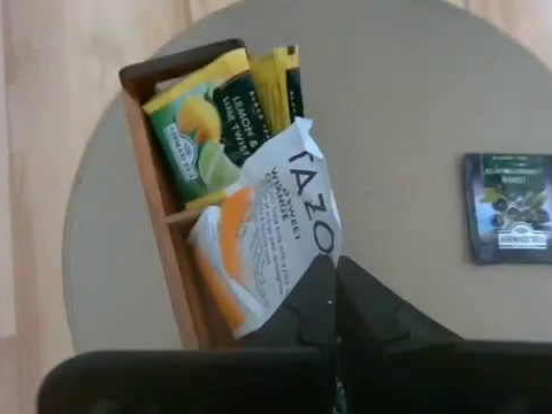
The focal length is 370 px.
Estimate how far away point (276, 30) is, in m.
0.276
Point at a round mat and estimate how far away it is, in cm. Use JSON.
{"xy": [415, 104], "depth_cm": 26.5}
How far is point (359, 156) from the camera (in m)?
0.256
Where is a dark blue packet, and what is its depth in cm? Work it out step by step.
Position in the image: (515, 207)
Edges: (516, 154), (516, 262)
Size in the image = 262 - 154 = 108 px
Real size ≈ 7.5 cm
Distance = focal length · real size / size in the image = 370 · 7.5 / 108 = 25.7 cm
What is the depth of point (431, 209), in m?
0.249
